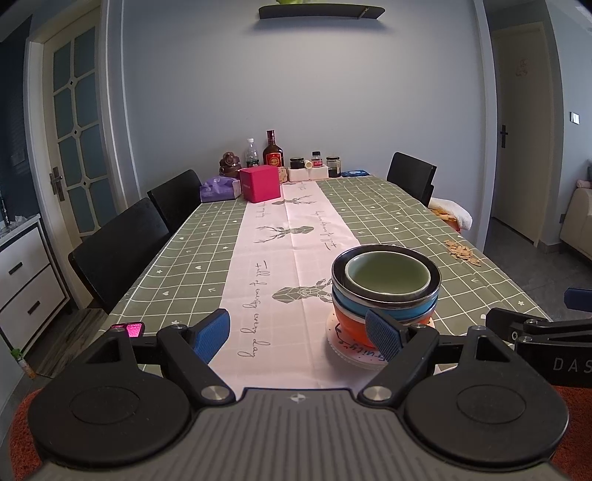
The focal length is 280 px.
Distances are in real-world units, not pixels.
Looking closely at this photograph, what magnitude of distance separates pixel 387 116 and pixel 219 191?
2.974ft

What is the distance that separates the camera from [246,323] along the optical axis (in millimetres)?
405

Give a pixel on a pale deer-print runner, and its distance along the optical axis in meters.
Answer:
(281, 259), 0.584 meters

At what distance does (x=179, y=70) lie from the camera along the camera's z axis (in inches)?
42.25

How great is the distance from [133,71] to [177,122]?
0.422 metres

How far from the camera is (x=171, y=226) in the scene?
856 mm

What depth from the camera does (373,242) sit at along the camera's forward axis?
62.6 cm

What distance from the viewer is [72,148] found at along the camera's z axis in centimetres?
127.3

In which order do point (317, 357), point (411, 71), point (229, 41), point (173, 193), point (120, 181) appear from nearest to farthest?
point (317, 357), point (173, 193), point (229, 41), point (411, 71), point (120, 181)

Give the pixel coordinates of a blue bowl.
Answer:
(392, 313)

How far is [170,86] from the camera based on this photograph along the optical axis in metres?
1.104

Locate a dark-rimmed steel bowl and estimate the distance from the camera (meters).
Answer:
(437, 285), 0.261 meters

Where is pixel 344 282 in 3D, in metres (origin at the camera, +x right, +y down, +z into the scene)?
(0.049, 0.037, 0.280)

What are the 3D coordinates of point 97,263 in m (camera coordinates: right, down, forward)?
(-0.408, 0.034, 0.460)

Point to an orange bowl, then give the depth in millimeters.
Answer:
(347, 327), 289 millimeters

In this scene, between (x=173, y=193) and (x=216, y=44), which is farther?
(x=216, y=44)

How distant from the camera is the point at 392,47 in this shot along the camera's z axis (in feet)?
3.539

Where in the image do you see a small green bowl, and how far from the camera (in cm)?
[387,276], 30.9 cm

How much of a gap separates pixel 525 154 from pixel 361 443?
2966 millimetres

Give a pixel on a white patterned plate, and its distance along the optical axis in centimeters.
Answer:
(347, 348), 31.2 centimeters

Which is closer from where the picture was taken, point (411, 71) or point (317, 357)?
point (317, 357)

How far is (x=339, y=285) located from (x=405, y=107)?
4.336ft

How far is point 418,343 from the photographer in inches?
3.29
